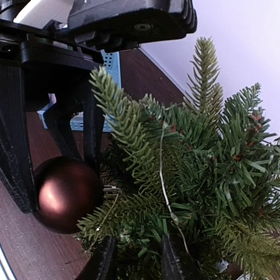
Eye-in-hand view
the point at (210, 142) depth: 11 centimetres.
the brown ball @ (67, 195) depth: 10 centimetres.
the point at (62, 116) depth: 15 centimetres.
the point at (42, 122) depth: 49 centimetres.
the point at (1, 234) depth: 32 centimetres.
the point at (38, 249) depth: 33 centimetres.
